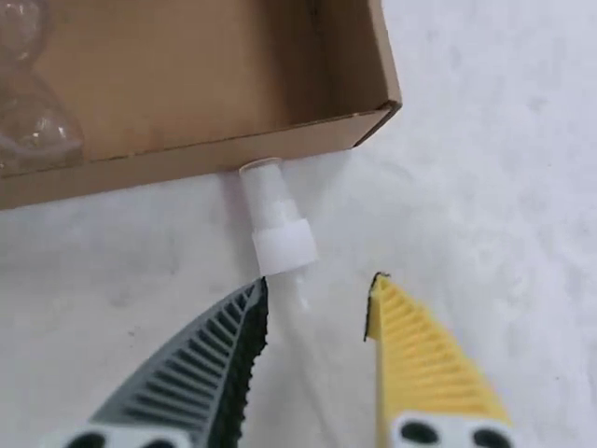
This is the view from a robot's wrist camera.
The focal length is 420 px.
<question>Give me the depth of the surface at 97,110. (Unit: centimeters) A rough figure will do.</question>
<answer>The surface at 97,110 has a depth from the camera of 18 centimeters.</answer>
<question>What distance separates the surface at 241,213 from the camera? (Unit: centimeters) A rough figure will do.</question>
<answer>Relative to the camera, the surface at 241,213 sits at a depth of 18 centimeters.</answer>
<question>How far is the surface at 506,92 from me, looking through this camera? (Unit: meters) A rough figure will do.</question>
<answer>The estimated depth of the surface at 506,92 from the camera is 0.20 meters.</answer>
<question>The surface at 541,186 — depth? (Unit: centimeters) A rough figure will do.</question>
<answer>Looking through the camera, the surface at 541,186 is about 19 centimeters away.</answer>
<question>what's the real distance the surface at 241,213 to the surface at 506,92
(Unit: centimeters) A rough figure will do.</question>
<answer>The direct distance between the surface at 241,213 and the surface at 506,92 works out to 13 centimeters.</answer>
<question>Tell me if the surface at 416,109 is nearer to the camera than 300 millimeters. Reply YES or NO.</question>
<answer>YES</answer>
